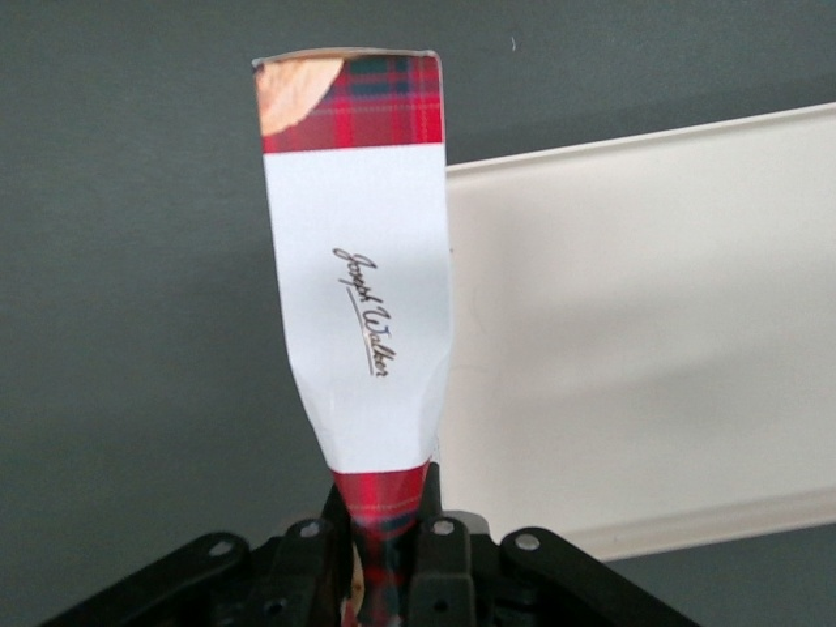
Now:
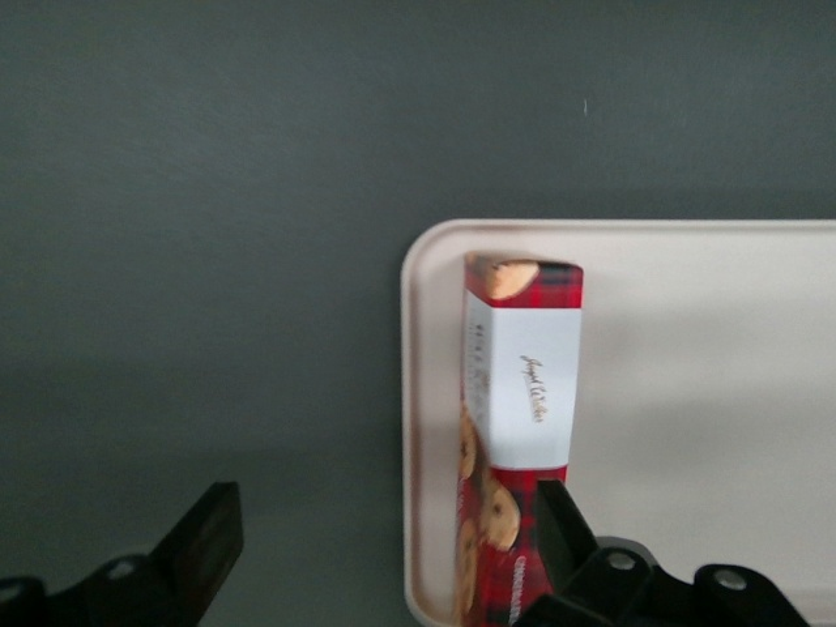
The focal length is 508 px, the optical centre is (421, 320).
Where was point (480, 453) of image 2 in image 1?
moved
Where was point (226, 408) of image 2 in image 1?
[259, 369]
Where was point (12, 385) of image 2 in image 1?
[74, 380]
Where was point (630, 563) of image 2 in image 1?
on the gripper
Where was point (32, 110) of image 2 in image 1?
[54, 139]
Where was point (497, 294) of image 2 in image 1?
moved
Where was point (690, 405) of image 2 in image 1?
[655, 300]
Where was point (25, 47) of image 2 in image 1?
[40, 86]
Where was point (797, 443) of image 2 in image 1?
[752, 319]
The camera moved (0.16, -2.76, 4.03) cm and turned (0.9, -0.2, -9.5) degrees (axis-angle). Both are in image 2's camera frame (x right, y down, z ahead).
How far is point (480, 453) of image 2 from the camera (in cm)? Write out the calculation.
Match in image 1: it moved, so can't triangulate
Depth ≈ 21.0 cm
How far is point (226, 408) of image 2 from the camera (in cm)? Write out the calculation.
Match in image 1: (259, 369)
Lens distortion: small
Corrected for the turn = (259, 369) rotated by (-0.9, 0.2, 9.5) degrees = (254, 350)
Parallax in y = 350 − 408 = -58 px
Pixels from centre = 350 − 320 = 30 px
Depth = (focal length × move down − pixels from centre × move ahead) / parallax = (508 × (-2.76) − 30 × 4.03) / (-58) = (-1402.08 − 120.9) / (-58) = -1522.98 / (-58) = 26.3 cm
